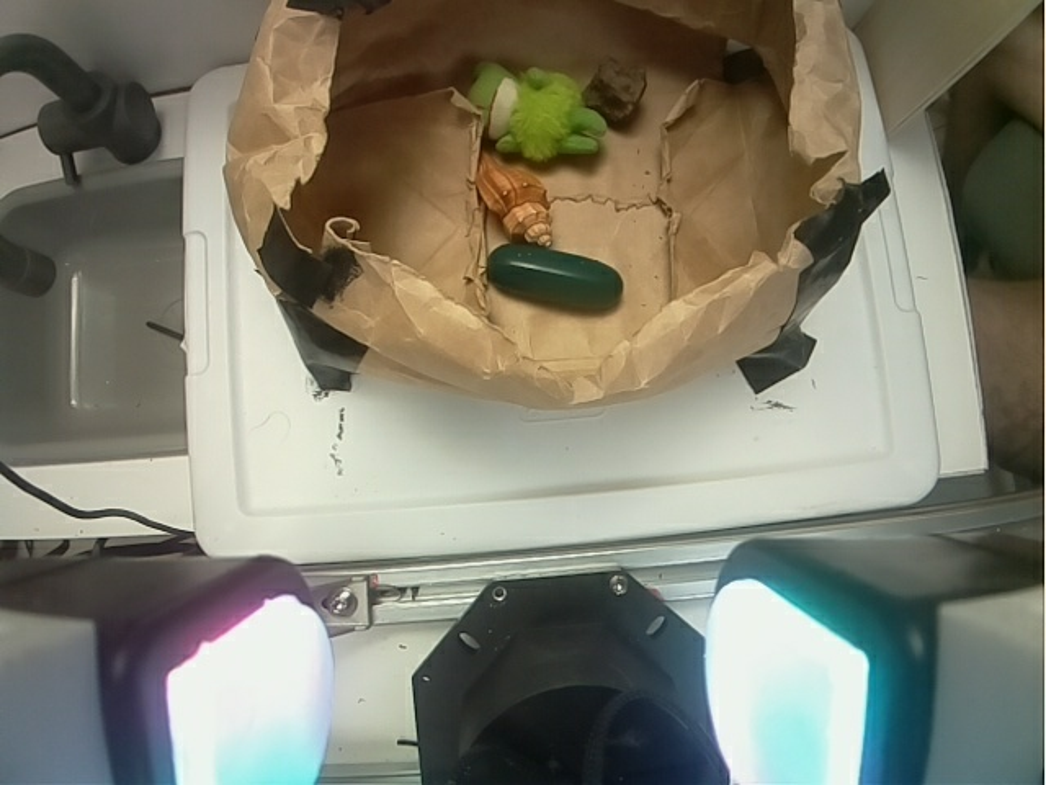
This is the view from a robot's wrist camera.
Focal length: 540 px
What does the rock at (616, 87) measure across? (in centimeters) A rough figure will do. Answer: The rock at (616, 87): about 3cm.
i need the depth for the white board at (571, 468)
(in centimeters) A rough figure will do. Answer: It's about 28cm away.
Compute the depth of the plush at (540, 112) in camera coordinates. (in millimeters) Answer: 275mm from the camera.
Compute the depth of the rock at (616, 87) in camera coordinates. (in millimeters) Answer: Roughly 277mm.
